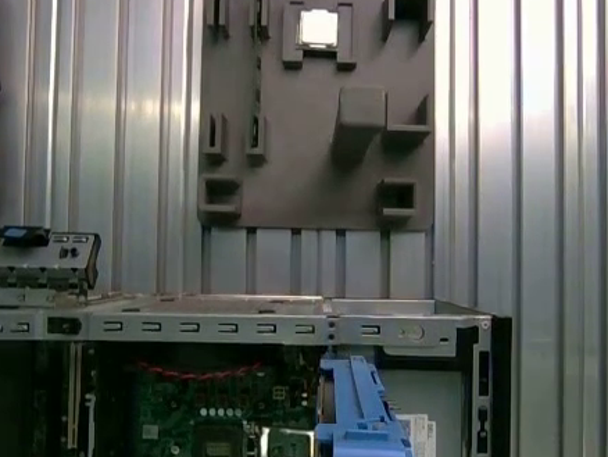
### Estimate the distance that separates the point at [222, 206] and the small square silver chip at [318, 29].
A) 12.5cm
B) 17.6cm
B

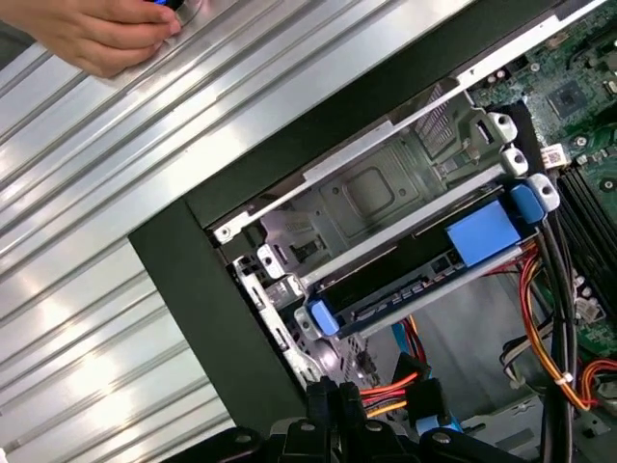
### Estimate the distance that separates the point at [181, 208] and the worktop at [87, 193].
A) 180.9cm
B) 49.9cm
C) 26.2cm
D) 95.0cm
C

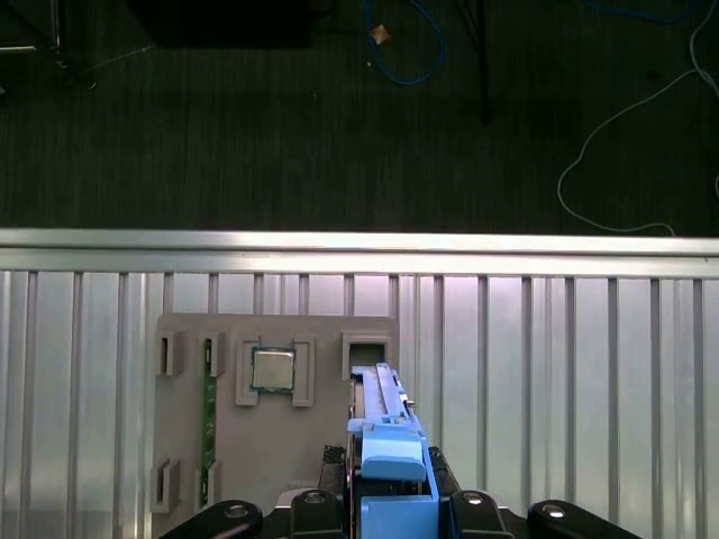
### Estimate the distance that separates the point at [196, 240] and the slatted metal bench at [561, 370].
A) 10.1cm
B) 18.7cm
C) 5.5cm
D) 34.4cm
D

